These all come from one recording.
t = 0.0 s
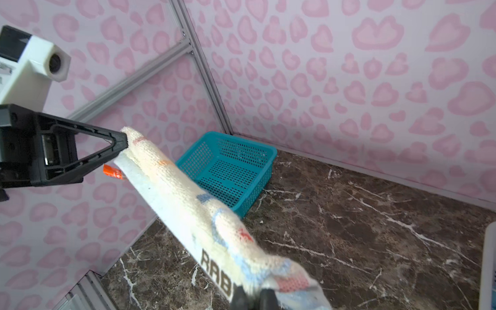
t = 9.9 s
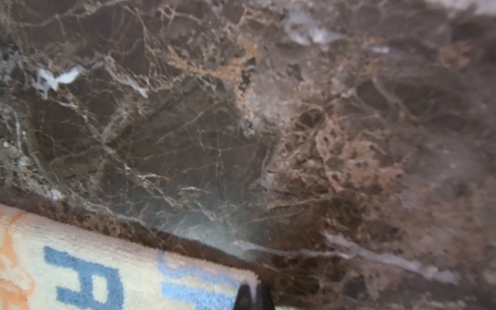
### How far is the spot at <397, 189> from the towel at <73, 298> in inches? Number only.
6.3

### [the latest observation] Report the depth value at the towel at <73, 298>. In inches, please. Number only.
4.5

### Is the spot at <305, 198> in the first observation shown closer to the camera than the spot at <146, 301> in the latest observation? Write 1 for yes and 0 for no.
0

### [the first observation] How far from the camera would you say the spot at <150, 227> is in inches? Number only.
31.0

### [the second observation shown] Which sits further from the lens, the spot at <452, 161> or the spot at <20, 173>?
spot at <20, 173>

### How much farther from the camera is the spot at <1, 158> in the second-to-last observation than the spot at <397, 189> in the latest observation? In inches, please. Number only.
4.6

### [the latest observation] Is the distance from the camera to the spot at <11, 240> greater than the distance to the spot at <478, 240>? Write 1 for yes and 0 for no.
1

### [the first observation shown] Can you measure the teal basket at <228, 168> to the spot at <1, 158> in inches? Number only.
27.7

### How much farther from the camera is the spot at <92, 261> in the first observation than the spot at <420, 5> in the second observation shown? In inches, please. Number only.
26.4

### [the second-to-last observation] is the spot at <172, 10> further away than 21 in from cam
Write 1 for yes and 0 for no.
1

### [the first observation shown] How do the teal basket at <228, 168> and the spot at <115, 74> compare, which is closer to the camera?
spot at <115, 74>

